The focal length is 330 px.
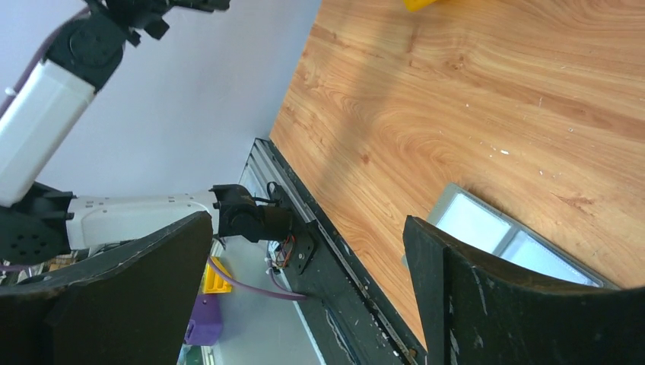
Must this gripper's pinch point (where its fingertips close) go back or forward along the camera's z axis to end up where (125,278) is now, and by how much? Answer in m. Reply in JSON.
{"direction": "back", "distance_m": 0.066}

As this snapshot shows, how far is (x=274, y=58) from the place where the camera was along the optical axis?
74.4cm

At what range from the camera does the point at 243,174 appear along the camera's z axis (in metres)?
0.872

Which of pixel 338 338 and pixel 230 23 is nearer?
pixel 338 338

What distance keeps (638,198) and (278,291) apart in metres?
0.527

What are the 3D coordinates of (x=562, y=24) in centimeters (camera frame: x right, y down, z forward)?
(21.4, -13.7, 28.4)

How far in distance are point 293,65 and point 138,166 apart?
0.429 metres

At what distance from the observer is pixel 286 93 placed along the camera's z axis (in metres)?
0.735

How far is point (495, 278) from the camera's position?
72 mm

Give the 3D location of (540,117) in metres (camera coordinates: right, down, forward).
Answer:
(0.196, -0.056, 0.286)

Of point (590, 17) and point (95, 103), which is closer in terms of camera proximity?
point (590, 17)

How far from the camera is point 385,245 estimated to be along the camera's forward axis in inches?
16.24

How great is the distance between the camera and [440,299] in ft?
0.336

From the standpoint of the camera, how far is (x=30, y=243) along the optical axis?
0.391 metres

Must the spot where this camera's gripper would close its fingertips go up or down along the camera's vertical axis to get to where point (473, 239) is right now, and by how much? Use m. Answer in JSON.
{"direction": "down", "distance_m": 0.036}

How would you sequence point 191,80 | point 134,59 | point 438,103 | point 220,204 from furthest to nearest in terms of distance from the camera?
point 191,80 > point 134,59 > point 220,204 > point 438,103

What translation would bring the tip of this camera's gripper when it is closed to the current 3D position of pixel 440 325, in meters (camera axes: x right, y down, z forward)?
(0.044, 0.027, -0.047)

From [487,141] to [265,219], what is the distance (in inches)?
14.45

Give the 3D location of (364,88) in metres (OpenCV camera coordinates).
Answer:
(0.070, -0.142, 0.503)

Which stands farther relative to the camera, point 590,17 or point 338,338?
point 338,338

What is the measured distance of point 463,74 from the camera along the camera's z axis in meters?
0.360

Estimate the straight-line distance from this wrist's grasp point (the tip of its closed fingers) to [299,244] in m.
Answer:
0.429

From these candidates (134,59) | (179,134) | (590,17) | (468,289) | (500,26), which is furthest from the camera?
(179,134)

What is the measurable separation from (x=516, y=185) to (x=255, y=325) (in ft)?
1.860

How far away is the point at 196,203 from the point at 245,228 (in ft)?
0.279

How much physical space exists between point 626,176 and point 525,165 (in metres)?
0.069

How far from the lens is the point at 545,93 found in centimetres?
28.5
